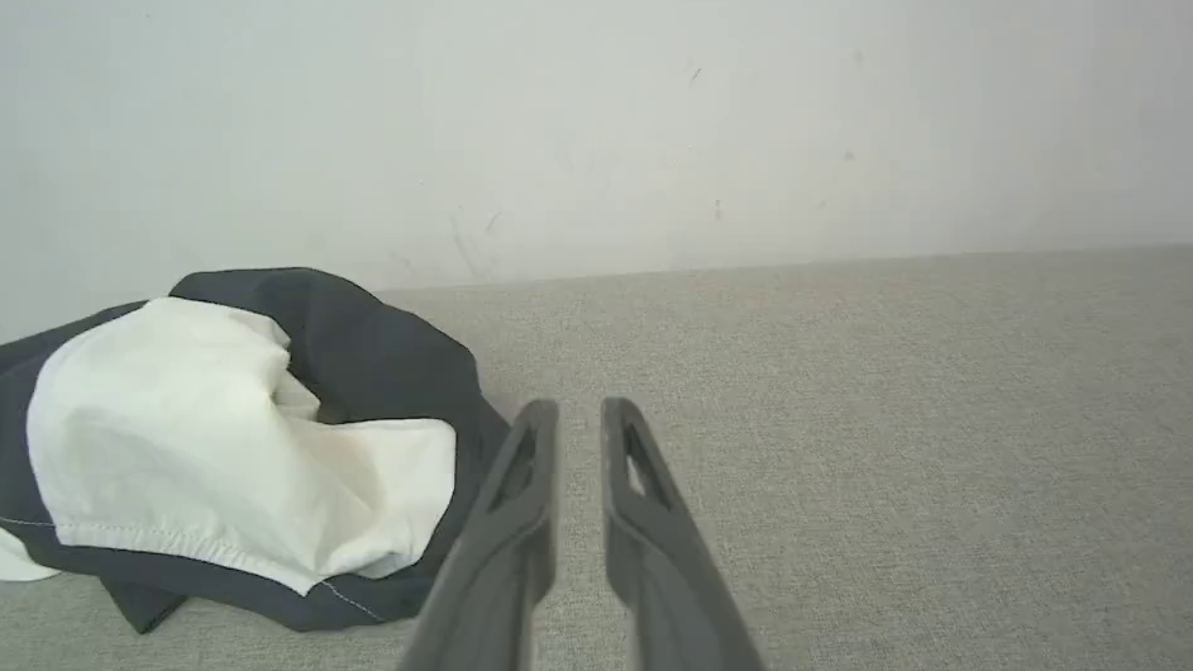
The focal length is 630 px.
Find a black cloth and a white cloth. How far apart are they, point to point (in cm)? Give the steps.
Black cloth: pixel (383, 369), depth ≈ 31.4 cm
White cloth: pixel (192, 466), depth ≈ 22.9 cm
Offset across the image ≈ 5.2 cm
Depth offset = 31.4 − 22.9 = 8.5 cm
Straight-line distance = √(offset across the image² + depth offset²) = √(5.2² + 8.5²) = 10.0 cm
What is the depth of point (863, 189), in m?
0.609
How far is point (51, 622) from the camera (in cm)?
25.9
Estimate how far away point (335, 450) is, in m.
0.263
